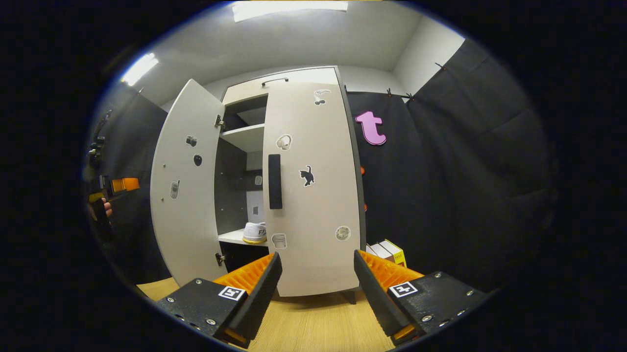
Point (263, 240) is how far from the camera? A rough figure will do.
46 centimetres
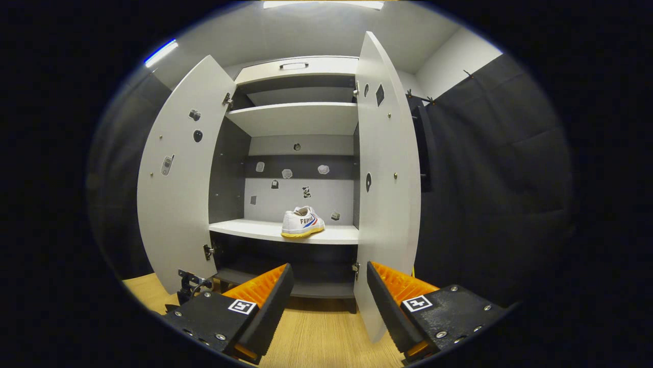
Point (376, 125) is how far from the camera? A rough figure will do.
29 centimetres
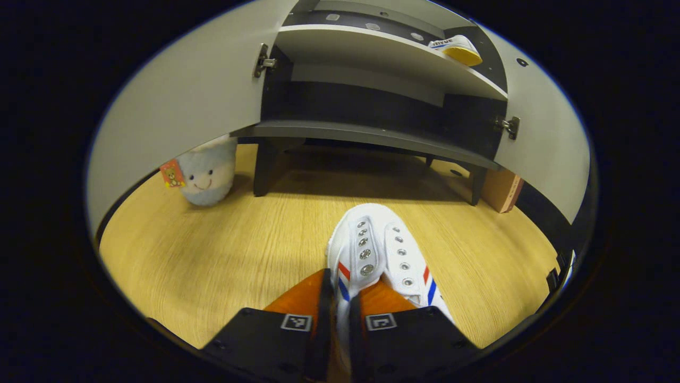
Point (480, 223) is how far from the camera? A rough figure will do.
26 centimetres
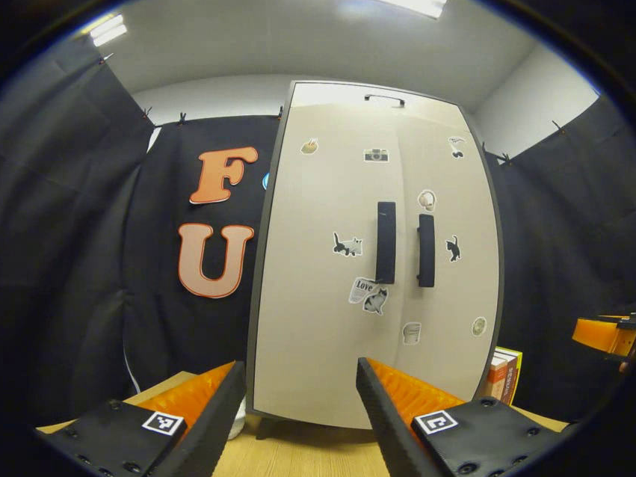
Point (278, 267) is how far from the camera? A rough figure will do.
41 centimetres
